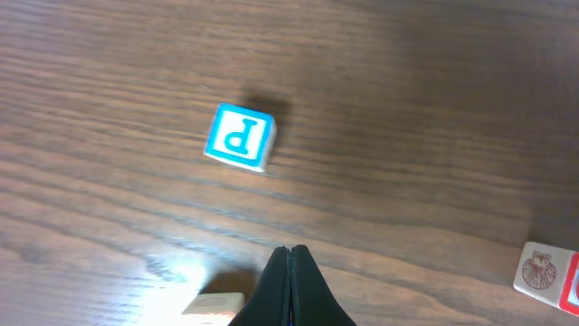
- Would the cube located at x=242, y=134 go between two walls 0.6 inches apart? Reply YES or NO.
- NO
